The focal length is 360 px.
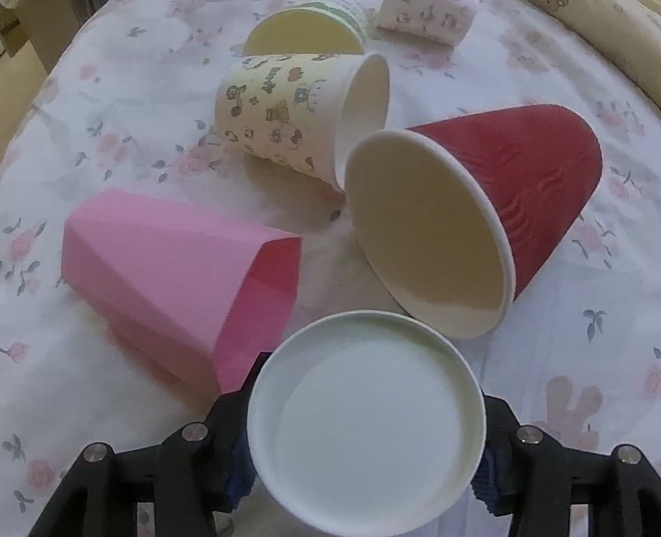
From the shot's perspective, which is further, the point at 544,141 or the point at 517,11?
the point at 517,11

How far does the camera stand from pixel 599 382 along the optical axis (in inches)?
5.63

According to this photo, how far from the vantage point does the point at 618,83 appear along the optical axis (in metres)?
0.238

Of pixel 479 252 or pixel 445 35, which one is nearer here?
pixel 479 252

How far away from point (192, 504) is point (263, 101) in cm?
14.9

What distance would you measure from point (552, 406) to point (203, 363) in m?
0.155

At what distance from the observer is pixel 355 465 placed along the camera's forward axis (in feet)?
0.218

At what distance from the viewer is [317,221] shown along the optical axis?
0.583 feet

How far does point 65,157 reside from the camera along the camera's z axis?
0.607 feet

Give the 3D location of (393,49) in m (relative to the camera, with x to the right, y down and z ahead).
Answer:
(0.047, -0.177, 0.246)

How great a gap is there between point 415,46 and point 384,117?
0.422 ft

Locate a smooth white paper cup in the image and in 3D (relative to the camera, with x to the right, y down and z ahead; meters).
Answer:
(366, 436), at (0.007, 0.035, 0.069)

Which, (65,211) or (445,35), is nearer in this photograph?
(65,211)

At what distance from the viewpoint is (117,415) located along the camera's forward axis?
0.130 metres

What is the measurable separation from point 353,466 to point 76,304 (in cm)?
16.3

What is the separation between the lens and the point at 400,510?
6.2 cm

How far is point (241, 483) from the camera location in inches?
2.85

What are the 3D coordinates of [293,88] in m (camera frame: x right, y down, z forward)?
(-0.017, -0.076, 0.137)
